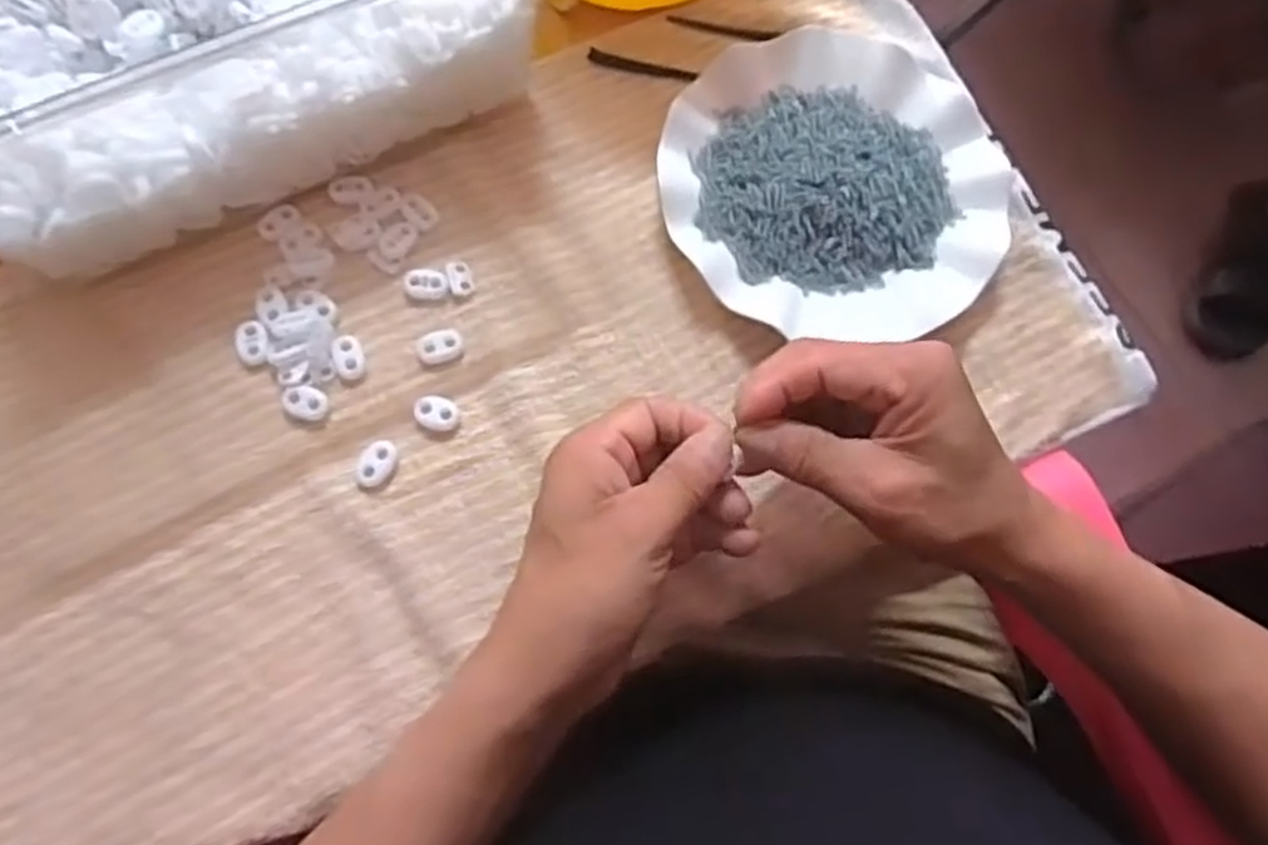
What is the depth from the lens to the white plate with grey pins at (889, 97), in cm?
46.3
